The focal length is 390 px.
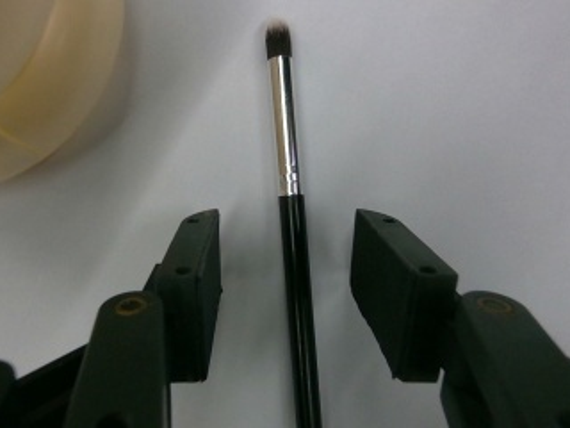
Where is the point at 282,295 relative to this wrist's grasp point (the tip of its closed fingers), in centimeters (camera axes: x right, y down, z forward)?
(-0.2, 1.7, 0.4)

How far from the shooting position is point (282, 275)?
118 mm

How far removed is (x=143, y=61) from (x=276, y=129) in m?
0.047

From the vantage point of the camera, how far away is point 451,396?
0.234ft

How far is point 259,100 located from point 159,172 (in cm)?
3.8

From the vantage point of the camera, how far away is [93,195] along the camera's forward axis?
115 millimetres

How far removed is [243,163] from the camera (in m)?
0.118

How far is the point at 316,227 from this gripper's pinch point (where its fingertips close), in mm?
10

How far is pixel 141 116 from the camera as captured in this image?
4.58 inches

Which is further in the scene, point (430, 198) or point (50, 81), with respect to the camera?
point (430, 198)

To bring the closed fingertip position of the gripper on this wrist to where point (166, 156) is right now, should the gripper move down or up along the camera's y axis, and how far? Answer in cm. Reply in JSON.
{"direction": "up", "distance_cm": 2.5}

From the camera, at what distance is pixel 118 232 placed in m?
0.115

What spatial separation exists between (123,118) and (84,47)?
27mm

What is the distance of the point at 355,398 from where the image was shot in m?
0.119

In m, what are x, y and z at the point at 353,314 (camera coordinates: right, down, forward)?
(0.021, 0.031, 0.120)

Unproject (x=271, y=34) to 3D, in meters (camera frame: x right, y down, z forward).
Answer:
(-0.004, -0.054, 0.117)

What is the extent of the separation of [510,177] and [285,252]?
0.073m

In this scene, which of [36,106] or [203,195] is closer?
[36,106]

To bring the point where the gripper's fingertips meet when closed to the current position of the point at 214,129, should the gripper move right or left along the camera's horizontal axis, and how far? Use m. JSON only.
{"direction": "left", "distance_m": 0.023}

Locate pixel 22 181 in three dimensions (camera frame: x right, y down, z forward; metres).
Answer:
(-0.082, -0.010, 0.114)

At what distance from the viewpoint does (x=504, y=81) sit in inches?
4.88

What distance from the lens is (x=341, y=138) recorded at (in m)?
0.120

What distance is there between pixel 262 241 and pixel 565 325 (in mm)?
96

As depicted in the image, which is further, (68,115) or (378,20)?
(378,20)

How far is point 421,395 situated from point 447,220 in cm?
5.4
